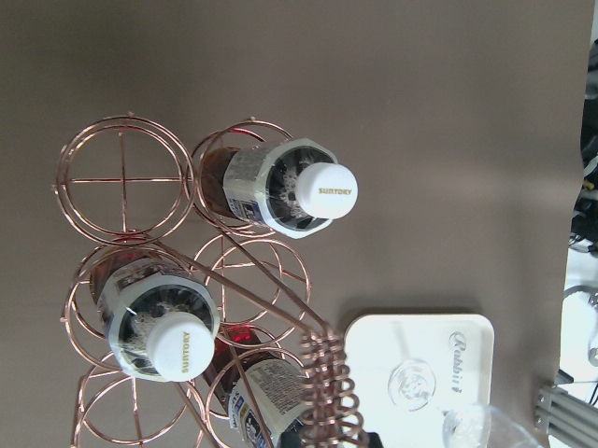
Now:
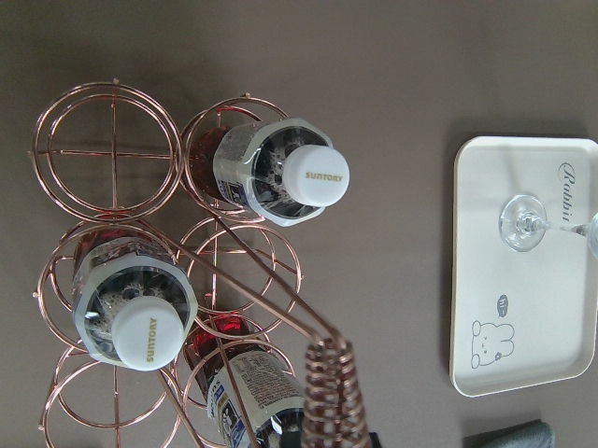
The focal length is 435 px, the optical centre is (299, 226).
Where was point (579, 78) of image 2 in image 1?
[476, 259]
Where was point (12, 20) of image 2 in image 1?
out of view
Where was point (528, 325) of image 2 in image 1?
out of view
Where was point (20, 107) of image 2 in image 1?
out of view
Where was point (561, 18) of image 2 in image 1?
[461, 207]
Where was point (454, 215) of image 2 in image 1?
hidden
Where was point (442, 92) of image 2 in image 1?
[341, 272]
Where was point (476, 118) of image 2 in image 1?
[371, 294]
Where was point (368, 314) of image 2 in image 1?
out of view
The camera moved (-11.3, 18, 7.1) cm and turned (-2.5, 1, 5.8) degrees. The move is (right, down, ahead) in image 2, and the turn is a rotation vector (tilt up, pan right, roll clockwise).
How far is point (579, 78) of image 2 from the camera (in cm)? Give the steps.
In image 1: (476, 259)
Lens distortion: small
Corrected for the turn = (476, 259) rotated by (2.5, -1, -5.8) degrees = (468, 222)
Disparity in y = 222 - 78 = 144 px
Pixels from centre = 222 - 226 = -4 px
Depth = (focal length · move down - pixels from centre · move ahead) / disparity = (435 · 18 - (-4) · 7.1) / 144 = (7830 - (-28.4)) / 144 = 7858.4 / 144 = 54.6 cm
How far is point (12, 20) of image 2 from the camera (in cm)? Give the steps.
In image 1: out of view, so can't triangulate
Estimated depth ≈ 36.3 cm
